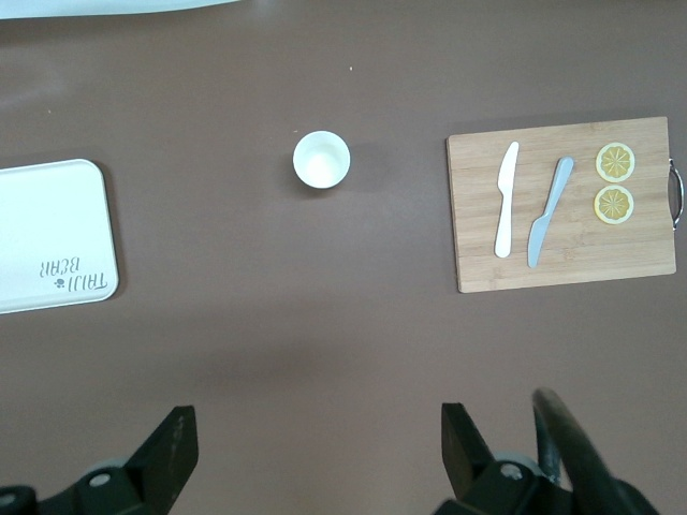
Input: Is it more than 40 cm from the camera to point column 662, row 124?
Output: Yes.
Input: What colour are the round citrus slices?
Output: The citrus slices are yellow.
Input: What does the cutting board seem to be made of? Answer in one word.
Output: Wood
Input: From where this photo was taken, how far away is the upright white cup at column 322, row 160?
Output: 60.6 cm.
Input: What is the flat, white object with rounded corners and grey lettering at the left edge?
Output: It looks like a white tray with writing on it.
